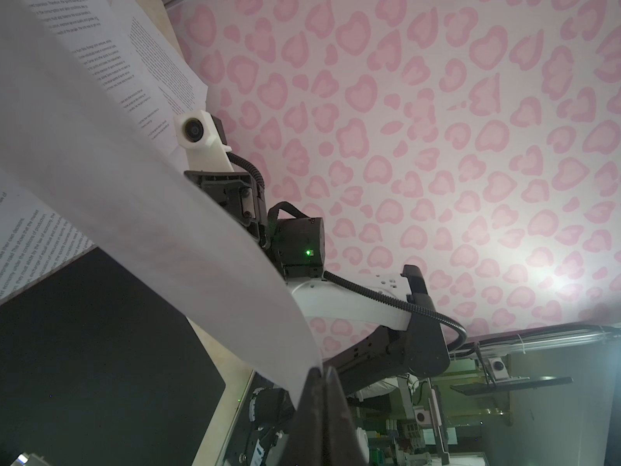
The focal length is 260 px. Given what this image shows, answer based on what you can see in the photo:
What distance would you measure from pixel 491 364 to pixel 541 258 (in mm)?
320

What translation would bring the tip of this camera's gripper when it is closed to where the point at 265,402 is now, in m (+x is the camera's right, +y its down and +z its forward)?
(-0.089, 0.257, 0.420)

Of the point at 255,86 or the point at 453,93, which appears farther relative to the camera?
the point at 255,86

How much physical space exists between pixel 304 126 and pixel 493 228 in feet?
1.78

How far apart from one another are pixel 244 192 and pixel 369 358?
30.1 centimetres

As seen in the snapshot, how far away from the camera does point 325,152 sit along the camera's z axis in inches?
25.55

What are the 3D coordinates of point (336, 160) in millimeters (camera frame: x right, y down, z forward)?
(66, -170, 652)

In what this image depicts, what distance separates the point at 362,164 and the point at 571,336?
726 millimetres

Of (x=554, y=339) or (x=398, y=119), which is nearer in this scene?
(x=398, y=119)

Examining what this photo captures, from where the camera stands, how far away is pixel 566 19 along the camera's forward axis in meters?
0.48

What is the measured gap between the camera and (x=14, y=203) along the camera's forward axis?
25.7 centimetres

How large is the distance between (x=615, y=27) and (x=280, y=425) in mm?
944

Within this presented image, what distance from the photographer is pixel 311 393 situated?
3.09 inches

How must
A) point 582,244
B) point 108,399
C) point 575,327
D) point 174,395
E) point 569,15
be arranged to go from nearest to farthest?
point 108,399 < point 174,395 < point 569,15 < point 582,244 < point 575,327

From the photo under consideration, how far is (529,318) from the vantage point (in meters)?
0.73

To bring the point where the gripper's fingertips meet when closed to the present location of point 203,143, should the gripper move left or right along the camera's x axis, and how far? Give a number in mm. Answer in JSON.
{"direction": "left", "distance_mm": 110}

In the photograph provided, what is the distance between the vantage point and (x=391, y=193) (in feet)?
2.17

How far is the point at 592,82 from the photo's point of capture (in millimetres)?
514

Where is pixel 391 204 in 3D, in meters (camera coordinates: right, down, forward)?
(0.213, -0.069, 0.674)

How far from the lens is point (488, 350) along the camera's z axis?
74.4cm

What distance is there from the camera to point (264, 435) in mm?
539

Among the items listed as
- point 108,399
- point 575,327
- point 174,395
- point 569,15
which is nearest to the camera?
point 108,399

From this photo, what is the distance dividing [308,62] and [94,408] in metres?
0.64

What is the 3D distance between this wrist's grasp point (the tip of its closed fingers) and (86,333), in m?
0.31

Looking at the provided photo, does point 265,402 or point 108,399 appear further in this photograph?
point 265,402

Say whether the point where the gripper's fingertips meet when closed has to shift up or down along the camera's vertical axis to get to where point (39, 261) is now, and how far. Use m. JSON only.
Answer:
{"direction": "up", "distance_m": 0.025}

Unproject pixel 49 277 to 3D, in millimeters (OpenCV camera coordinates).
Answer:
(-258, 41, 269)
